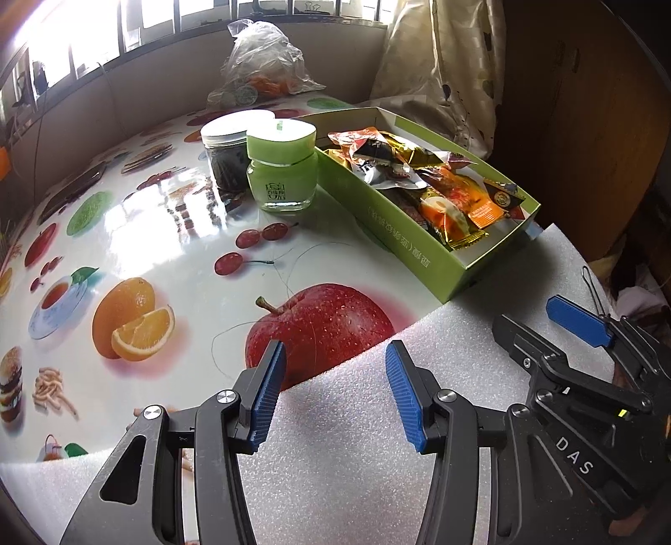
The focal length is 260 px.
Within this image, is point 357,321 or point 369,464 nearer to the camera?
point 369,464

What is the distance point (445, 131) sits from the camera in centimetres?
54.9

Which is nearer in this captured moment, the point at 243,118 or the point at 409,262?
the point at 409,262

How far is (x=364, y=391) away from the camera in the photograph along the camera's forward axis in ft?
0.382

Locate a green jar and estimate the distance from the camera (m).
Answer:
[281,168], 0.165 m

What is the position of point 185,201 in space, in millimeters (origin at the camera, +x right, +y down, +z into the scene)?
(-142, -77, 211)

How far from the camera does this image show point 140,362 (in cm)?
12.0

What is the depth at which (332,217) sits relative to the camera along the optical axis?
19.7 centimetres

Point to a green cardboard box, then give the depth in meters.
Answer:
(402, 235), 0.158 meters

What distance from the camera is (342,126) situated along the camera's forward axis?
0.929ft

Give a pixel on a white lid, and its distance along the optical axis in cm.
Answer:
[236,124], 18.3 cm

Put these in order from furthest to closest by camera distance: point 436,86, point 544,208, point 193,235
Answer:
1. point 544,208
2. point 436,86
3. point 193,235

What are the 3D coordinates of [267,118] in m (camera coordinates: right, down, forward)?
(-0.059, -0.146, 0.191)

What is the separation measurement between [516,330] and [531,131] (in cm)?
86.0

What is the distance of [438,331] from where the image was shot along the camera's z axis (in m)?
0.136

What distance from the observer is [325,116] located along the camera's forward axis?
0.860 feet

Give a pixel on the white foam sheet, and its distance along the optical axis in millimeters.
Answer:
[343, 453], 98 millimeters

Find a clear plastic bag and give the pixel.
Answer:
(260, 59)

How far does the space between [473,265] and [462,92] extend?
615mm

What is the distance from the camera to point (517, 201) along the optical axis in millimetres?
165

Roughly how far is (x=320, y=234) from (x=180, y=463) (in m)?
0.163
